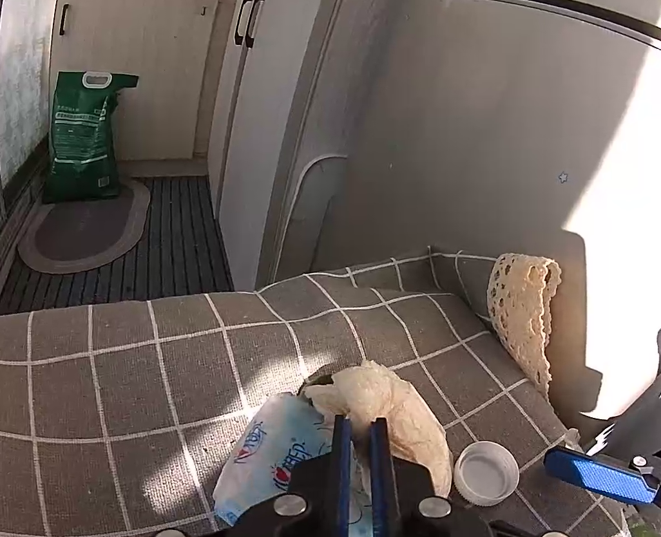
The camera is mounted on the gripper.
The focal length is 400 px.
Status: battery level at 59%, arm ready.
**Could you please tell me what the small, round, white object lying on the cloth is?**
It looks like a white plastic bottle cap.

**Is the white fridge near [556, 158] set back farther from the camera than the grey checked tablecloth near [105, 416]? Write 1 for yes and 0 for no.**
1

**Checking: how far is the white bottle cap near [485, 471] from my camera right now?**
6.2 inches

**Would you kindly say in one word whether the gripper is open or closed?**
Closed

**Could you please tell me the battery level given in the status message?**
The battery level is 59%.

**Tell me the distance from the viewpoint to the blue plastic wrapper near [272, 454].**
4.7 inches

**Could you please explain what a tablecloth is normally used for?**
A tablecloth is normally used to cover and protect a table.

